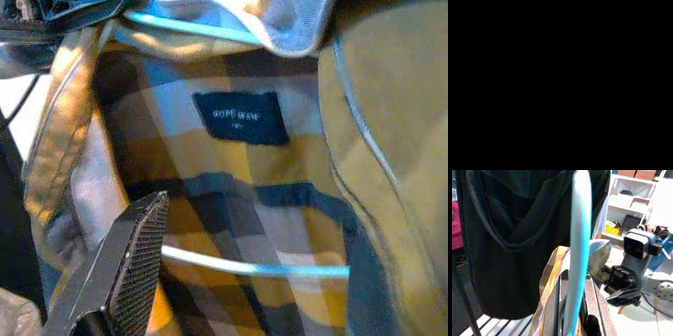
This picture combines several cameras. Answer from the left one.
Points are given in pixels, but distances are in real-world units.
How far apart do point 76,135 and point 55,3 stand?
7.1 cm

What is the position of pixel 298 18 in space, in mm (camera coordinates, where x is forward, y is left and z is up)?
(112, -24, 49)

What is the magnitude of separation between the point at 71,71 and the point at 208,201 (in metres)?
0.120

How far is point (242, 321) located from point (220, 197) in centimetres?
11.5

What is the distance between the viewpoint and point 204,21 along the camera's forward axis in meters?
0.148

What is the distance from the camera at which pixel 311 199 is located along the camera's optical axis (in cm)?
19.9

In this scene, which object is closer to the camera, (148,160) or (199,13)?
(199,13)

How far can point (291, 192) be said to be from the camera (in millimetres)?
204

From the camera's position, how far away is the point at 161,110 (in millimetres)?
224

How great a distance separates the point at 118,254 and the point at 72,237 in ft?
0.566

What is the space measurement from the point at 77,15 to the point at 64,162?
0.083m

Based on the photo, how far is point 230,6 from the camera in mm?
136

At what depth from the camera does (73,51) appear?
0.189 meters

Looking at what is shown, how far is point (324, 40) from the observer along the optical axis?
11.1 cm

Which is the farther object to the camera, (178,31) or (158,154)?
(158,154)

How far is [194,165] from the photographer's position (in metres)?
0.236

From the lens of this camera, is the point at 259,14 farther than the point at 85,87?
No

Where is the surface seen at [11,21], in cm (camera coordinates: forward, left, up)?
(18.5, 11.1, 7.7)

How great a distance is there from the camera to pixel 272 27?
4.86 inches

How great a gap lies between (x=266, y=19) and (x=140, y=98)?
122mm

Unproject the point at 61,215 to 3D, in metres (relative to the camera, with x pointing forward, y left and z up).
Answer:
(0.229, 0.104, -0.030)
